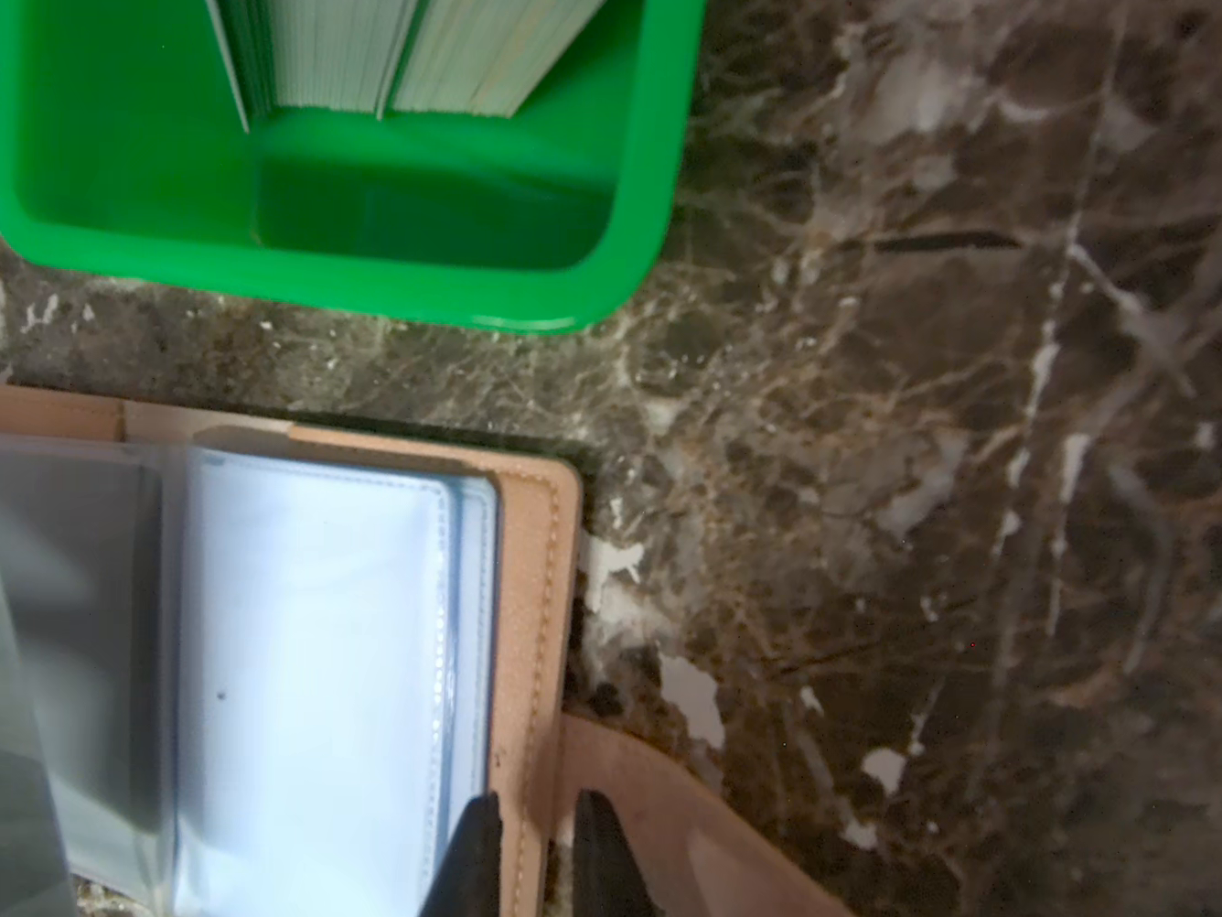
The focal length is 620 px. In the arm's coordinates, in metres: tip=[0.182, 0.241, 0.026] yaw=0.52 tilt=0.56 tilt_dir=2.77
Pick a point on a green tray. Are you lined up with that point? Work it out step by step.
Green tray: pixel (467, 221)
Spot straight below the gripper: (543, 799)
Error right in the picture ~ -0.014 m
Error up in the picture ~ 0.091 m
Picture right, in the arm's axes = (cos(yaw), sin(yaw)) = (cos(0.52), sin(0.52)) = (0.868, 0.497)
Picture up, in the arm's axes = (-sin(yaw), cos(yaw)) = (-0.497, 0.868)
Move = error right * picture right + error up * picture up = -0.014 * (0.868, 0.497) + 0.091 * (-0.497, 0.868) = (-0.057, 0.072) m
New position = tip + move = (0.182, 0.241) + (-0.057, 0.072) = (0.125, 0.313) m
Length of the move = sqrt((-0.057)**2 + 0.072**2) = 0.092 m
Lined up (within 0.02 m)? 0.092 >= 0.02, so no
